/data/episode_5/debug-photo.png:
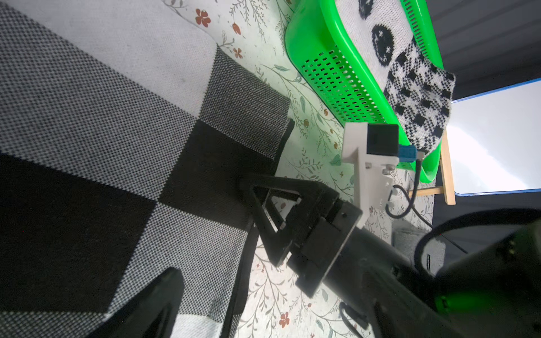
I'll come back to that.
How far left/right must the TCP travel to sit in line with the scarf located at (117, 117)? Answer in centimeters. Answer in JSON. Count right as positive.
{"right_cm": -12.2}

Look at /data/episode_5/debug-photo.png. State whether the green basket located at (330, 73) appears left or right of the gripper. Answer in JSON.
{"estimate": "right"}

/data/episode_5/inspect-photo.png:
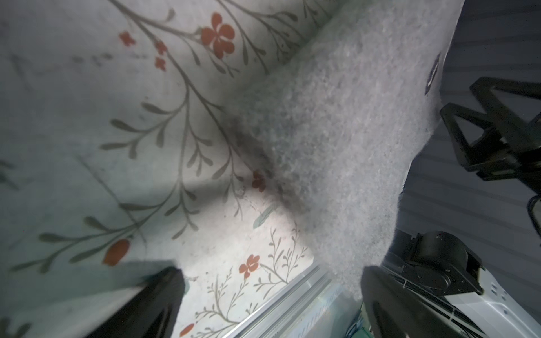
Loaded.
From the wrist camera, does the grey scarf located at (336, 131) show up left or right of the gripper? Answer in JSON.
{"estimate": "right"}

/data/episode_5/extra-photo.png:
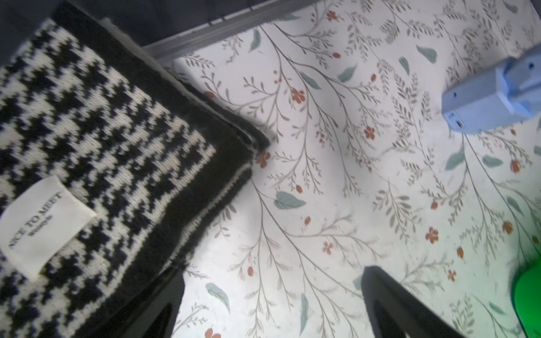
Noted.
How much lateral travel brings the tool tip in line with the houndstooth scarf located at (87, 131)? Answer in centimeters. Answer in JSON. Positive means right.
{"right_cm": -12.5}

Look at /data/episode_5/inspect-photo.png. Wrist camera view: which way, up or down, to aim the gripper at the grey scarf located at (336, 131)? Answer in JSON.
{"estimate": "up"}

